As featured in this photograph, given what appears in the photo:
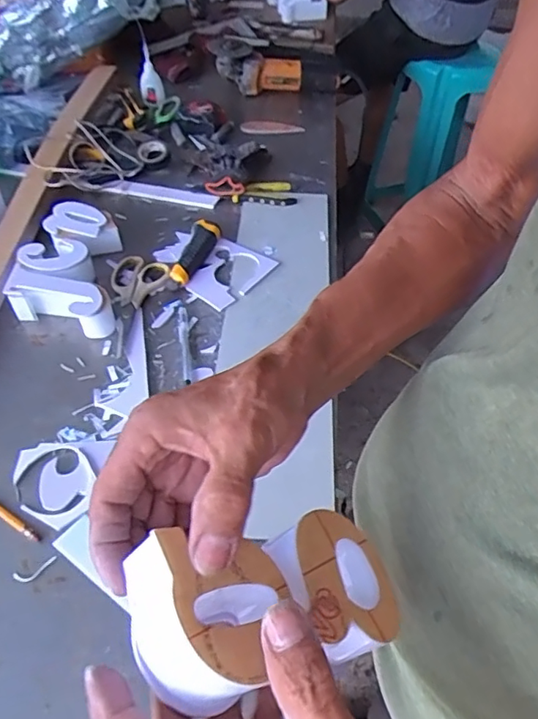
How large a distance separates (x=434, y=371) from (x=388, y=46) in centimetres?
145.6

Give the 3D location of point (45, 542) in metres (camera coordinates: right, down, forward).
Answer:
(-0.210, 0.173, 0.533)

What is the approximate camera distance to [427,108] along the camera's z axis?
1.586 metres

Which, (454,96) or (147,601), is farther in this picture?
(454,96)

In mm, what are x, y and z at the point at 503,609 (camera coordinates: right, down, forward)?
(115, 122, 262)

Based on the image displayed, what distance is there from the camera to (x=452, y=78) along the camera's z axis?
152.3cm

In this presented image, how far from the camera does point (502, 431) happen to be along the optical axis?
280 millimetres

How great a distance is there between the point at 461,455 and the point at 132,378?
458mm

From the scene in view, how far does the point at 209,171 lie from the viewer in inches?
37.58

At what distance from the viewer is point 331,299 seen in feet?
1.129

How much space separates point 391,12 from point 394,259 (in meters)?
1.469

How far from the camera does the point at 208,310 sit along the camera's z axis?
0.747 metres

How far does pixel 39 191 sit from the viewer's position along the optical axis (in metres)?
0.867

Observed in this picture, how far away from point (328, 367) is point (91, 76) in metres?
1.087

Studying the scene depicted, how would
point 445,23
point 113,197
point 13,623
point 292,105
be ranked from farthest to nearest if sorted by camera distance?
point 445,23
point 292,105
point 113,197
point 13,623

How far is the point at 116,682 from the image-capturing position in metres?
0.240

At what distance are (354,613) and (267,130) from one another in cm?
101.9

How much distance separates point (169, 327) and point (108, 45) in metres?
0.761

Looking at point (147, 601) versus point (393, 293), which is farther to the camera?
point (393, 293)

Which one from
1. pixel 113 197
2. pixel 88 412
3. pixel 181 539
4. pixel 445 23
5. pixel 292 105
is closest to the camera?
pixel 181 539

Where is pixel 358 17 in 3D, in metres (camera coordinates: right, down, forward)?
(0.265, -1.007, 1.619)

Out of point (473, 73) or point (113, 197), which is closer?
point (113, 197)

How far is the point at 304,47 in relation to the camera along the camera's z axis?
1.341 metres
